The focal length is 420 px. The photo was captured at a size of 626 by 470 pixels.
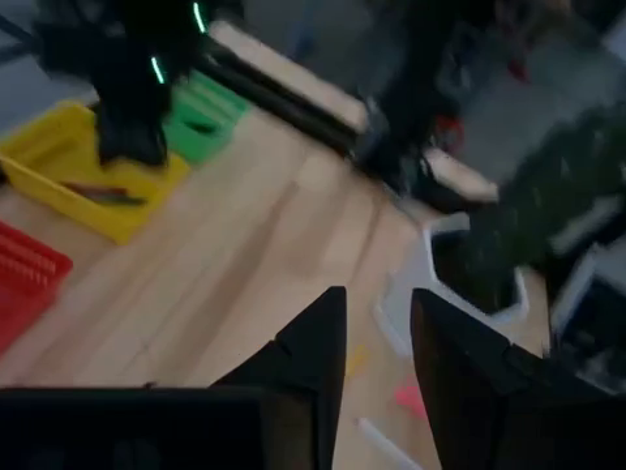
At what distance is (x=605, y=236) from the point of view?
2.176 feet

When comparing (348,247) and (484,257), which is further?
(348,247)

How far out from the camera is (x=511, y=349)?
6.9 cm

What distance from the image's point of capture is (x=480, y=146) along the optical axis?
2.735m

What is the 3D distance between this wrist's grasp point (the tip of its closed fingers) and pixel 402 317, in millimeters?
402

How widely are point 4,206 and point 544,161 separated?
1.709ft

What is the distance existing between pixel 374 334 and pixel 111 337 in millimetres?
292

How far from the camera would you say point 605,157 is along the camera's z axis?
29.7 centimetres

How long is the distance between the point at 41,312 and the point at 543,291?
0.739 metres

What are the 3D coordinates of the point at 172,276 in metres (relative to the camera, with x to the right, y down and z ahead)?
(-0.153, 0.045, 0.476)

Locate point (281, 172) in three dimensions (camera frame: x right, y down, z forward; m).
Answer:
(-0.047, -0.093, 0.645)

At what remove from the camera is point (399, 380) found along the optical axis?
1.635 ft

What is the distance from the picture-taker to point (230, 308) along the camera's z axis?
477 millimetres

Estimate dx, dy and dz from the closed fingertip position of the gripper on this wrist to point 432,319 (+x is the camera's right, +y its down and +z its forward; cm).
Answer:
(0.6, -0.3, -2.3)

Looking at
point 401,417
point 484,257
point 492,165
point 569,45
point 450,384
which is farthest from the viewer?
point 569,45

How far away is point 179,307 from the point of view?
0.457m

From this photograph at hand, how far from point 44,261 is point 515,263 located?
441 mm

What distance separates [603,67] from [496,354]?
251.25 inches

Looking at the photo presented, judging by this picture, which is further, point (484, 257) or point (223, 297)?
point (223, 297)

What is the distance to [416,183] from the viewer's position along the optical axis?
0.723 m

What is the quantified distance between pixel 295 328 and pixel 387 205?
62.5 cm

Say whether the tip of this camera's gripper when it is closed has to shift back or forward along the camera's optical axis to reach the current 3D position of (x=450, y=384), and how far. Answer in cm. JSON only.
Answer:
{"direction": "back", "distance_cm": 3.1}

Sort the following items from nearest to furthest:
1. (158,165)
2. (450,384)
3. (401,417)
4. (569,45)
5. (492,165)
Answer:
(450,384) → (158,165) → (401,417) → (492,165) → (569,45)

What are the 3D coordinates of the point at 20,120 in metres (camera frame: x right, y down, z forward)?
(-0.997, -0.390, 1.520)

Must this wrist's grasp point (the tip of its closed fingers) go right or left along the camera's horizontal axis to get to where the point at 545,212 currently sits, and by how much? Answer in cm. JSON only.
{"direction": "right", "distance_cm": 18.1}

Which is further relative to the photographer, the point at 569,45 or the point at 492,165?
the point at 569,45

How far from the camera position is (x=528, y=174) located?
34.8cm
